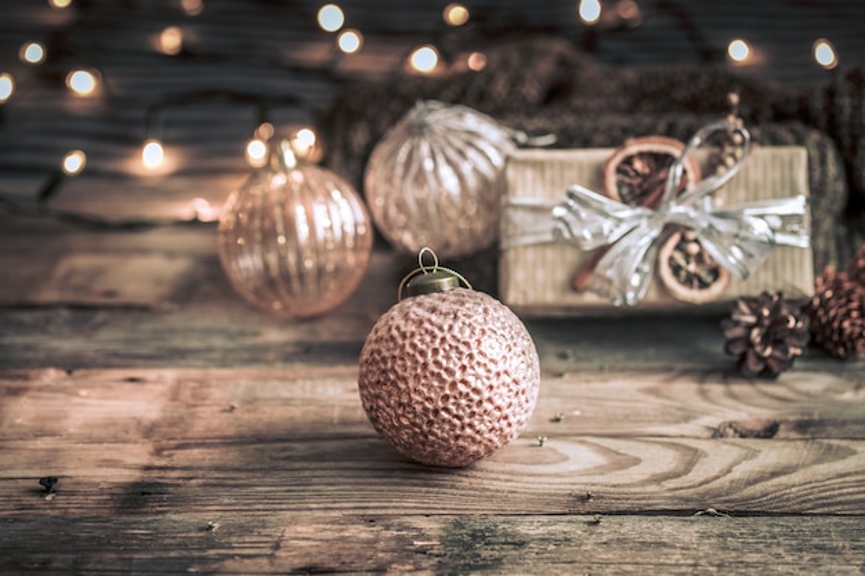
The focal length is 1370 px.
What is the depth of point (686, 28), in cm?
104.3
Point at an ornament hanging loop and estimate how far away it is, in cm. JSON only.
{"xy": [430, 278], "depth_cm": 59.6}
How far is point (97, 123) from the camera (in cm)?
103.7
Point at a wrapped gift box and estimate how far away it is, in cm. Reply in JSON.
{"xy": [560, 260], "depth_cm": 71.0}
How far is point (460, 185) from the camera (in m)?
0.754
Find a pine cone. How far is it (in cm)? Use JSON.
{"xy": [766, 334], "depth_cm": 66.9}
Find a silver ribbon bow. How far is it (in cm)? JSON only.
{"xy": [683, 209], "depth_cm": 68.4}
